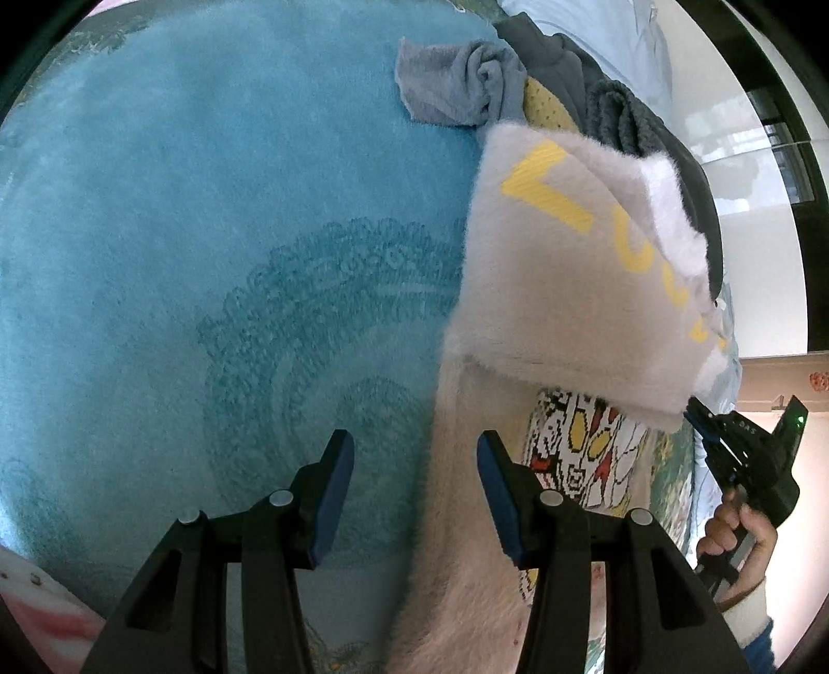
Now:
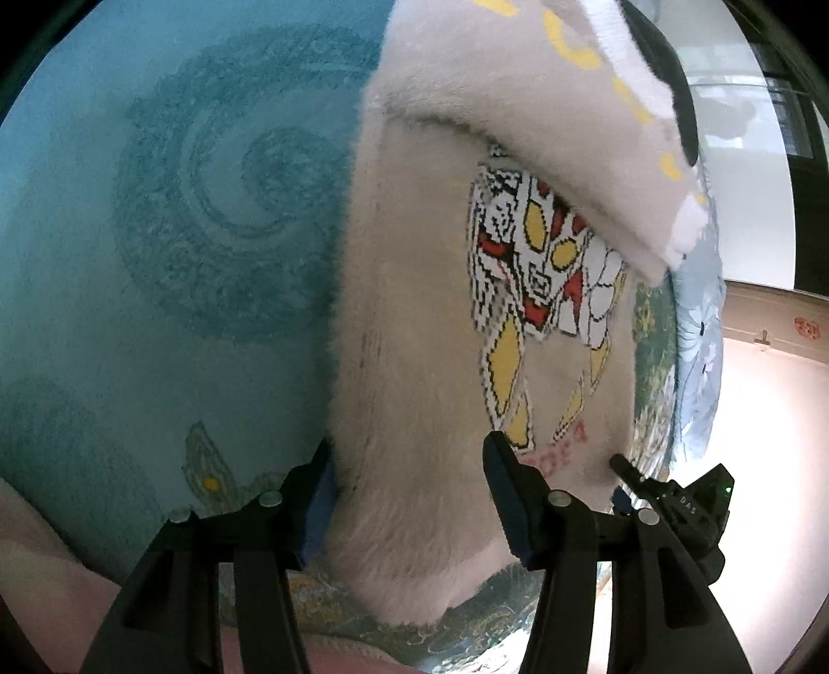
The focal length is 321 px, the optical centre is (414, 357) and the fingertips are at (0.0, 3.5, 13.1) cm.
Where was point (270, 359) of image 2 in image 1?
[363, 577]
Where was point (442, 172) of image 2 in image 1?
[507, 413]
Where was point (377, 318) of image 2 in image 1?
[447, 536]
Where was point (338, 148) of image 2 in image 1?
[419, 398]
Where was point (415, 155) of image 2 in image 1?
[486, 401]
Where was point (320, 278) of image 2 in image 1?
[405, 517]
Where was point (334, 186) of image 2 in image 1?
[416, 437]
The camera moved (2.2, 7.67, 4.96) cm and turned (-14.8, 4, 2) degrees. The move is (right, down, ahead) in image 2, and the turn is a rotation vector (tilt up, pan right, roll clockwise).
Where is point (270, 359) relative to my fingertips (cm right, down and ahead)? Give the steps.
Same point in image 1: (363, 577)
Lens distortion: too large to triangulate
Estimated depth ≈ 11.7 cm
Right of the camera ≈ -5.6 cm
Down from the camera ≈ 0.1 cm
Offset = (right, down, depth) − fingertips = (-5.6, 0.1, 11.7) − (0.0, 3.5, 13.1) = (-5.6, -3.4, -1.4) cm
Would closing now pinch that exact spot? no
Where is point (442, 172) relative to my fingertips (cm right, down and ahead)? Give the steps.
Same point in image 1: (507, 413)
Lens distortion: too large to triangulate
Estimated depth ≈ 13.9 cm
Right of the camera ≈ 1.4 cm
Down from the camera ≈ -9.2 cm
Offset = (right, down, depth) − fingertips = (1.4, -9.2, 13.9) − (0.0, 3.5, 13.1) = (1.4, -12.7, 0.8) cm
Would closing now pinch that exact spot? no
